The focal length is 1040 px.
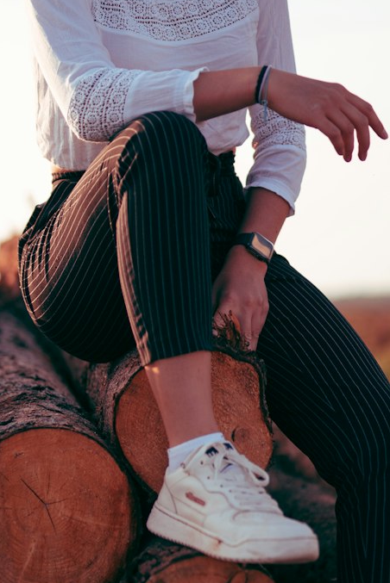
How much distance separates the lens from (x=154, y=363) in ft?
7.50

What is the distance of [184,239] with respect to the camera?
2.31 metres

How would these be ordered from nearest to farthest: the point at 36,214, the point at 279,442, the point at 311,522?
the point at 36,214 → the point at 311,522 → the point at 279,442

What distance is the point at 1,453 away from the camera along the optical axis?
2.43 meters

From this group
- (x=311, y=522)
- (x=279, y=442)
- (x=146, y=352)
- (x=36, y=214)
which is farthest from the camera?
(x=279, y=442)

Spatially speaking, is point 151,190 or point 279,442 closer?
point 151,190

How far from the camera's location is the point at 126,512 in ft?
8.04

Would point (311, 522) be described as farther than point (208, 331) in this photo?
Yes

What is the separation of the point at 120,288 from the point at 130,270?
0.69 feet

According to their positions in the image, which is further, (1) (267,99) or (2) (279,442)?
(2) (279,442)

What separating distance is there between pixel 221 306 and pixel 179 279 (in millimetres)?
366

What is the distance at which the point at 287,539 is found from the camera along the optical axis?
84.3 inches

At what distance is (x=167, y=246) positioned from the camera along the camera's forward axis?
229 cm

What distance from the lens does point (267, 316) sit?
275 centimetres

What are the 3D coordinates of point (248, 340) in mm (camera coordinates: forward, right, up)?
(2619, 133, -124)

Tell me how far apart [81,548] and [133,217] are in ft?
2.56

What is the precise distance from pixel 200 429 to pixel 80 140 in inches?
40.2

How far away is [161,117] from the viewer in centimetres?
240

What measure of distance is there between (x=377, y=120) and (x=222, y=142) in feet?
2.36

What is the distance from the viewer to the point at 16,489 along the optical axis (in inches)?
95.1

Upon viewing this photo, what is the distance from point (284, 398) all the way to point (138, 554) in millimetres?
592

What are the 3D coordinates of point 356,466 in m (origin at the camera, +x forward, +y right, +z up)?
(2.52, 0.39, -0.42)

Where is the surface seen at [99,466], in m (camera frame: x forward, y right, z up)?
(2.44, -0.22, -0.41)
